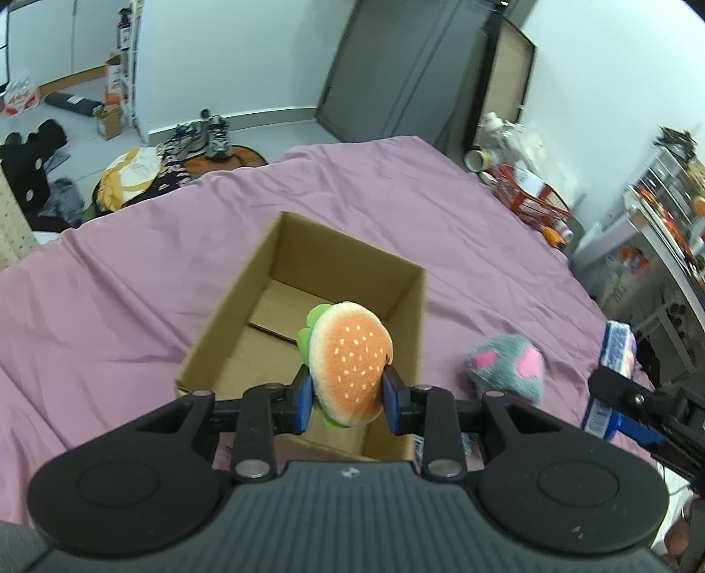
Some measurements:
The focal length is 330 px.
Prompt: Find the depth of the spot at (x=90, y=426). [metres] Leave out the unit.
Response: 0.212

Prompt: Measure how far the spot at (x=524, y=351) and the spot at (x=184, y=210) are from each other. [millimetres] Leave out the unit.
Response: 436

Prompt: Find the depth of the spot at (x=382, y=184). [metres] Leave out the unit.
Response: 0.538

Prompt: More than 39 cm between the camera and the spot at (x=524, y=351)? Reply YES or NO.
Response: NO

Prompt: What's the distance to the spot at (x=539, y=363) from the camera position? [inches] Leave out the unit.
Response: 12.3

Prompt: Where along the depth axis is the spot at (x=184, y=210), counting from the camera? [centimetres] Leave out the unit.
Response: 37.5

